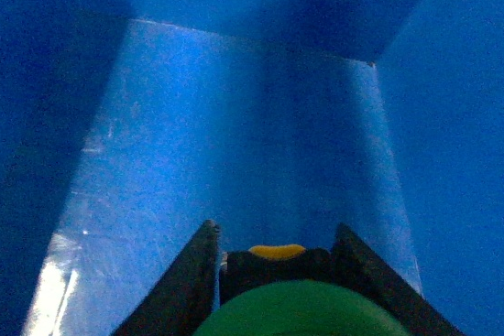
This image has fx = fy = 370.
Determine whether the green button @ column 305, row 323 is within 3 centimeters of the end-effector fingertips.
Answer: No
